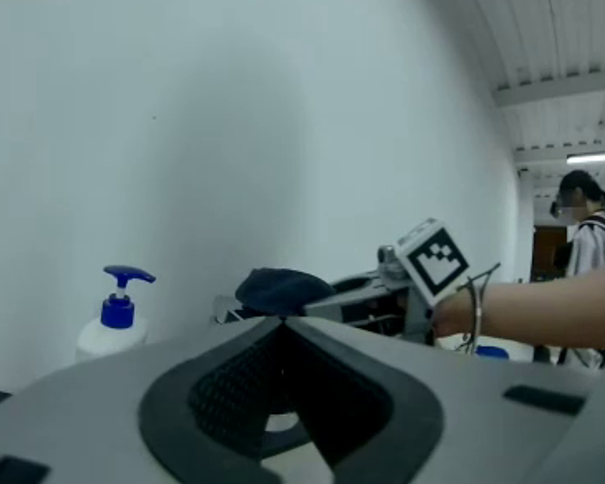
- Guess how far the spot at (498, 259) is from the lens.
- 1.905 m
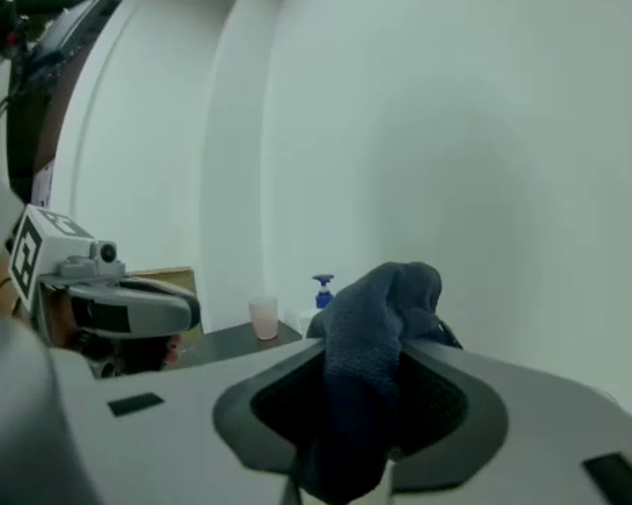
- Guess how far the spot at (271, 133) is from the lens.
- 0.625 m
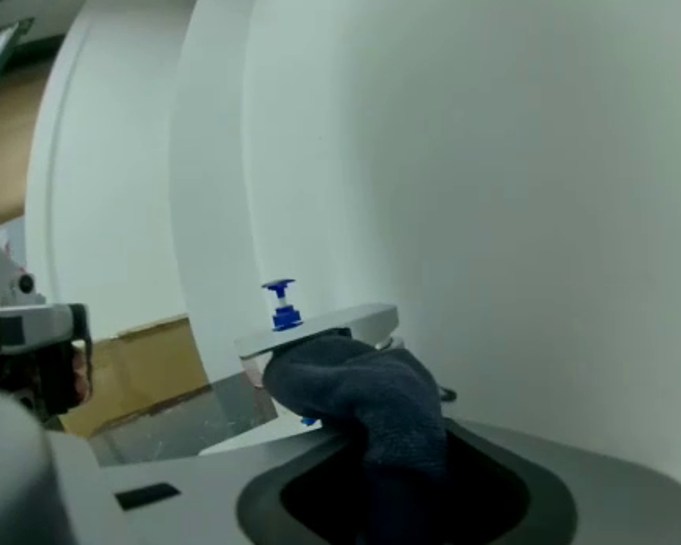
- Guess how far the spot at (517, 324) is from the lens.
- 0.127 m
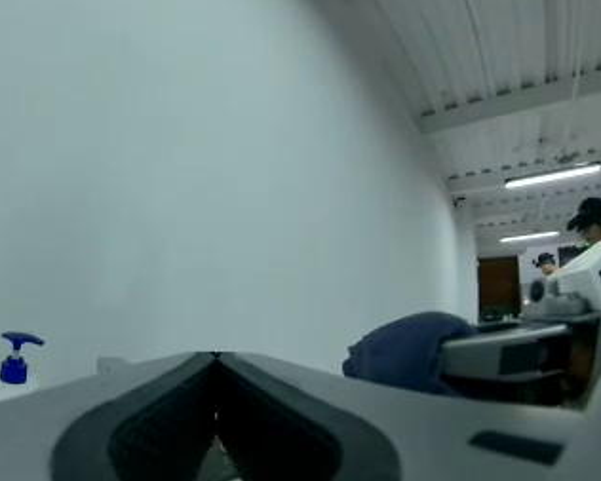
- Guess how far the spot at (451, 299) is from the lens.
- 3.281 m
